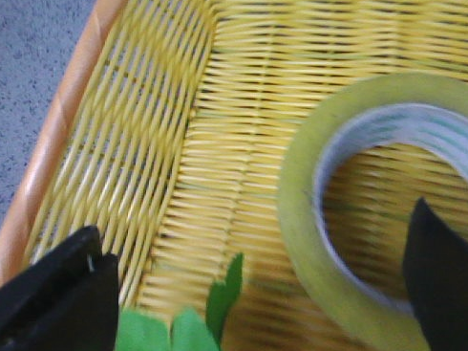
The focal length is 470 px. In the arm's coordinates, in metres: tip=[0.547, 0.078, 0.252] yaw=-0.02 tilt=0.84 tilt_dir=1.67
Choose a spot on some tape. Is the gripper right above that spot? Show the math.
Tape: pixel (436, 114)
Where the gripper would land: (291, 308)
Gap right in the picture ≈ 0.070 m
Gap up in the picture ≈ 0.074 m
Picture right, in the arm's axes = (cos(yaw), sin(yaw)) = (cos(-0.02), sin(-0.02)) = (1.000, -0.020)
Picture up, in the arm's axes = (-sin(yaw), cos(yaw)) = (0.020, 1.000)
Move = gap right × picture right + gap up × picture up = 0.070 × (1.000, -0.020) + 0.074 × (0.020, 1.000) = (0.071, 0.073) m
Goal = tip + move = (0.547, 0.078) + (0.071, 0.073) = (0.618, 0.151) m
Length of the move = √(0.071² + 0.073²) = 0.102 m
Lined up (within 0.02 m)? 0.102 ≥ 0.02, so no
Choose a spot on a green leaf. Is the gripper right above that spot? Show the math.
Green leaf: pixel (223, 296)
Where the gripper would land: (291, 308)
Gap right in the picture ≈ -0.027 m
Gap up in the picture ≈ 0.003 m
Picture right, in the arm's axes = (cos(yaw), sin(yaw)) = (cos(-0.02), sin(-0.02)) = (1.000, -0.020)
Picture up, in the arm's axes = (-sin(yaw), cos(yaw)) = (0.020, 1.000)
Move = gap right × picture right + gap up × picture up = -0.027 × (1.000, -0.020) + 0.003 × (0.020, 1.000) = (-0.027, 0.004) m
Goal = tip + move = (0.547, 0.078) + (-0.027, 0.004) = (0.520, 0.082) m
Length of the move = √((-0.027)² + 0.004²) = 0.027 m
Lined up (within 0.02 m)? 0.027 ≥ 0.02, so no
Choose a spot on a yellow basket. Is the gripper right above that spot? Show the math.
Yellow basket: pixel (234, 16)
Where the gripper would land: (291, 308)
Gap right in the picture ≈ -0.025 m
Gap up in the picture ≈ 0.167 m
Picture right, in the arm's axes = (cos(yaw), sin(yaw)) = (cos(-0.02), sin(-0.02)) = (1.000, -0.020)
Picture up, in the arm's axes = (-sin(yaw), cos(yaw)) = (0.020, 1.000)
Move = gap right × picture right + gap up × picture up = -0.025 × (1.000, -0.020) + 0.167 × (0.020, 1.000) = (-0.022, 0.168) m
Goal = tip + move = (0.547, 0.078) + (-0.022, 0.168) = (0.525, 0.246) m
Length of the move = √((-0.022)² + 0.168²) = 0.169 m
Lined up (within 0.02 m)? 0.169 ≥ 0.02, so no
